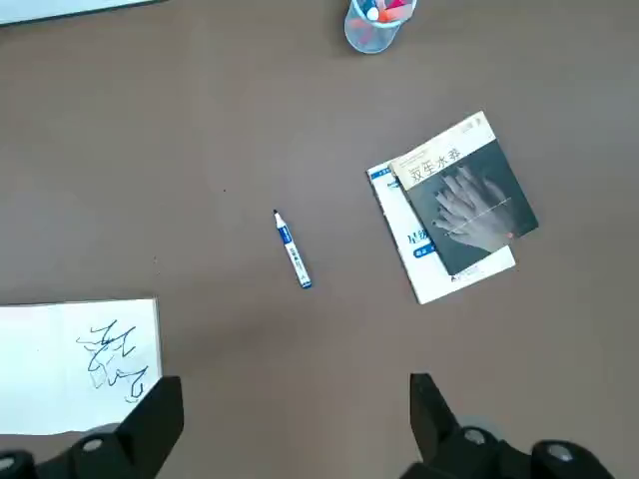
### need width of the notebook located at [457, 180]
161mm

